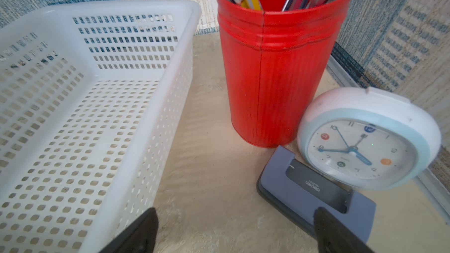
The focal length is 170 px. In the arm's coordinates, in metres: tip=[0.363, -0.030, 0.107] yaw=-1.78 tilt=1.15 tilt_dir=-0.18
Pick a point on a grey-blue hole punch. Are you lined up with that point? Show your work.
Grey-blue hole punch: pixel (296, 191)
Spot straight below the gripper: (242, 241)
Gap right in the picture ≈ 0.055 m
Gap up in the picture ≈ 0.035 m
Picture right, in the arm's axes = (cos(yaw), sin(yaw)) = (cos(-1.78), sin(-1.78)) = (-0.208, -0.978)
Picture up, in the arm's axes = (-sin(yaw), cos(yaw)) = (0.978, -0.208)
Move = gap right × picture right + gap up × picture up = 0.055 × (-0.208, -0.978) + 0.035 × (0.978, -0.208) = (0.023, -0.061) m
Goal = tip + move = (0.363, -0.030) + (0.023, -0.061) = (0.386, -0.091) m
Length of the move = √(0.023² + (-0.061)²) = 0.065 m
Lined up (within 0.02 m)? 0.065 ≥ 0.02, so no
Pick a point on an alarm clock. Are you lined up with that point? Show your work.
Alarm clock: pixel (366, 142)
Spot straight below the gripper: (242, 241)
Gap right in the picture ≈ 0.118 m
Gap up in the picture ≈ 0.066 m
Picture right, in the arm's axes = (cos(yaw), sin(yaw)) = (cos(-1.78), sin(-1.78)) = (-0.208, -0.978)
Picture up, in the arm's axes = (-sin(yaw), cos(yaw)) = (0.978, -0.208)
Move = gap right × picture right + gap up × picture up = 0.118 × (-0.208, -0.978) + 0.066 × (0.978, -0.208) = (0.040, -0.129) m
Goal = tip + move = (0.363, -0.030) + (0.040, -0.129) = (0.403, -0.159) m
Length of the move = √(0.040² + (-0.129)²) = 0.135 m
Lined up (within 0.02 m)? 0.135 ≥ 0.02, so no
